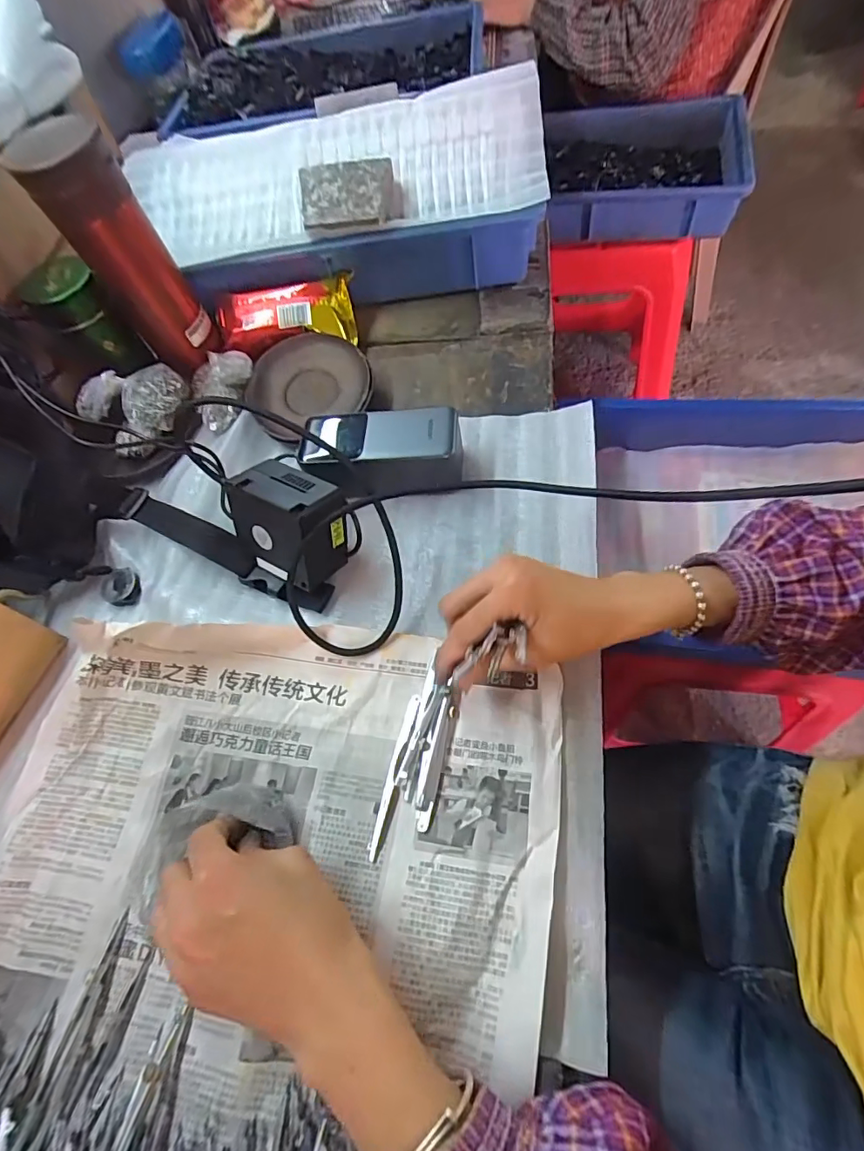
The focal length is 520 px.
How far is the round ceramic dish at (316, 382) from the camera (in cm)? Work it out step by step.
Opposite edges: (251, 406), (360, 350)
Actual size ≈ 11.4 cm
Size in pixels = √((360 − 251)² + (406 − 350)²) = 123 px
Distance from the camera = focal length × actual size / size in pixels = 520 × 11.4 / 123 = 48.2 cm
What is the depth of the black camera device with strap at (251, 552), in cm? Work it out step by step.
Opposite edges: (125, 495), (332, 594)
Actual size ≈ 17.8 cm
Size in pixels = √((332 − 125)² + (594 − 495)²) = 229 px
Distance from the camera = focal length × actual size / size in pixels = 520 × 17.8 / 229 = 40.4 cm
